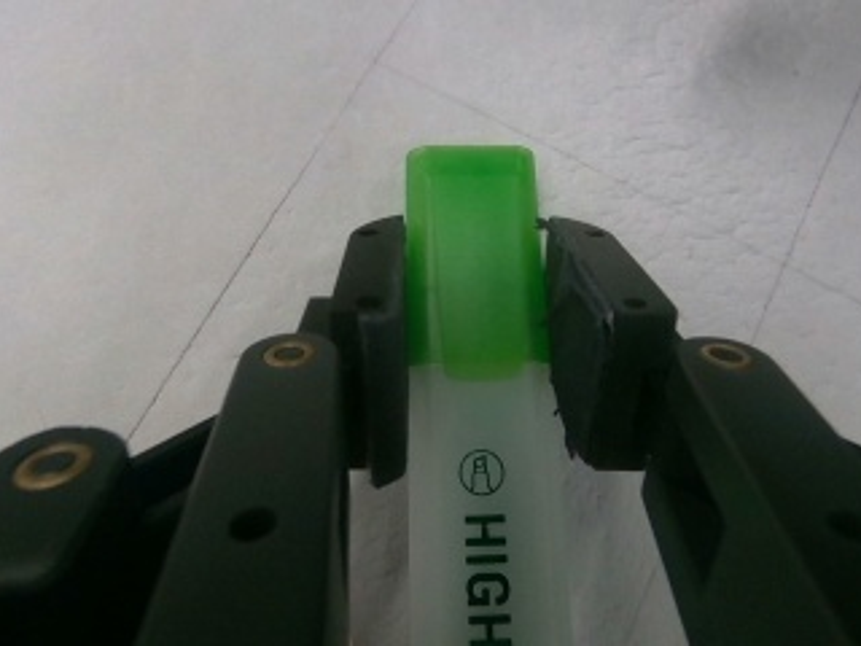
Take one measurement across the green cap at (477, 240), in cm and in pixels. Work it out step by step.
Physical span ≈ 3.8 cm
Edges: (477, 146), (477, 378)
Span in the image = 378 - 146 = 232 px
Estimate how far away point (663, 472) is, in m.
0.076
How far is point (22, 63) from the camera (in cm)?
12.1
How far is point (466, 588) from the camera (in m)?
0.082
